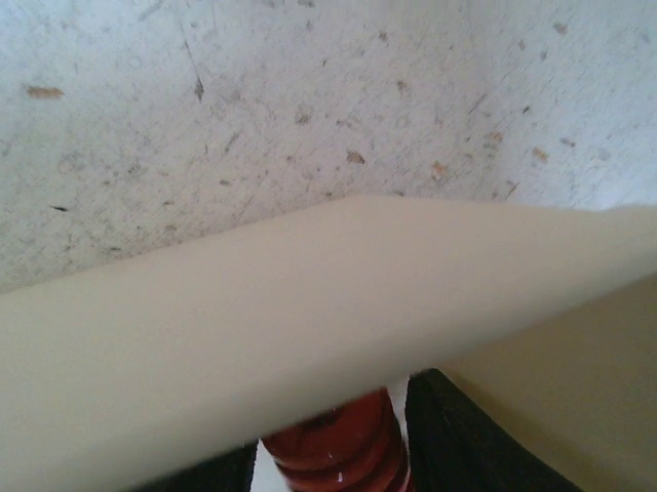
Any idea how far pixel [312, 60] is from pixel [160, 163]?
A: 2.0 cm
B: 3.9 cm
B: 3.9 cm
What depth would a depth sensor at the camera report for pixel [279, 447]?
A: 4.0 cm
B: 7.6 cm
B: 7.6 cm
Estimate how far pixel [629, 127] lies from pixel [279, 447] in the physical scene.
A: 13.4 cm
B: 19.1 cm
A: 13.4 cm
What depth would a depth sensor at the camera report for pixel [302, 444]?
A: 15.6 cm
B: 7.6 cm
B: 7.6 cm
